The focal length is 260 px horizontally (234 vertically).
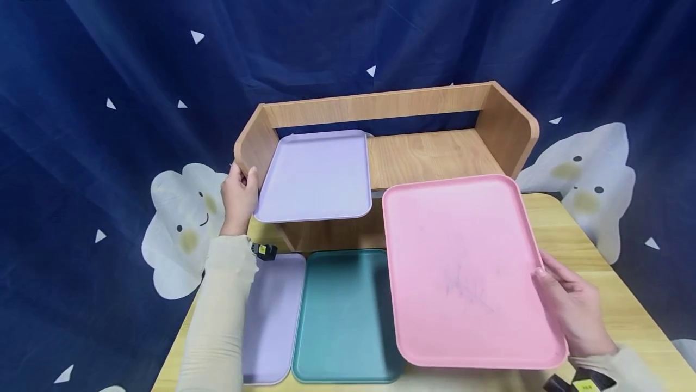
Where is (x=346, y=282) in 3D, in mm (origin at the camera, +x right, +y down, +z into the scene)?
(-10, 237, 624)

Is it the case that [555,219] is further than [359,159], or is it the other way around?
[555,219]

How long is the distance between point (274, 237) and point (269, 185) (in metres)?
0.311

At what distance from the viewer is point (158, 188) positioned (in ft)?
1.862

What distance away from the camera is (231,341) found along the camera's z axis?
1.153 ft

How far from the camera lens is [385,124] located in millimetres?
610

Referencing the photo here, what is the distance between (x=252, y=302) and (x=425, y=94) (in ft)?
2.124

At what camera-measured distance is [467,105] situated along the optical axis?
54.1cm

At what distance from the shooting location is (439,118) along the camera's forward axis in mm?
593

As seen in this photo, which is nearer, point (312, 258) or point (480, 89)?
point (480, 89)

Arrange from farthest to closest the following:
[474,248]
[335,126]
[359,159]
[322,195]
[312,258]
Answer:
[312,258], [335,126], [359,159], [322,195], [474,248]

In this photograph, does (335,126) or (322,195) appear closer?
(322,195)

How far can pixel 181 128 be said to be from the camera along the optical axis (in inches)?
24.51

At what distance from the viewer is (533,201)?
0.734m

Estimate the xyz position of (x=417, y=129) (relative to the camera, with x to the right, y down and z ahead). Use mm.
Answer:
(162, -177, 617)

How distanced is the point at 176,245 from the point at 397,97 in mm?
631

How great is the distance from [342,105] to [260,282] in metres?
0.511

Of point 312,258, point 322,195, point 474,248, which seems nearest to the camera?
point 474,248

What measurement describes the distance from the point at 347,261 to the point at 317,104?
432 millimetres

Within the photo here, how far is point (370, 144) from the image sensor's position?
1.996 feet

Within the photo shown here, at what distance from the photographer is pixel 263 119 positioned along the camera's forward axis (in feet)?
1.807

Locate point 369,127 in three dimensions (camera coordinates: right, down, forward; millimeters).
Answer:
(46, -183, 613)

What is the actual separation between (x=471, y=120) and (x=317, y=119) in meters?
0.356
